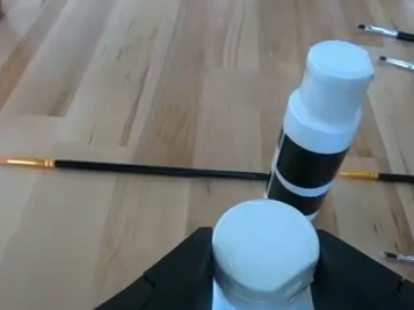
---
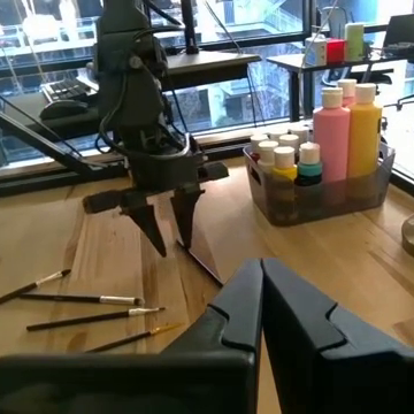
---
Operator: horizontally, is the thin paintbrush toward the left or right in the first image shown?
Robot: right
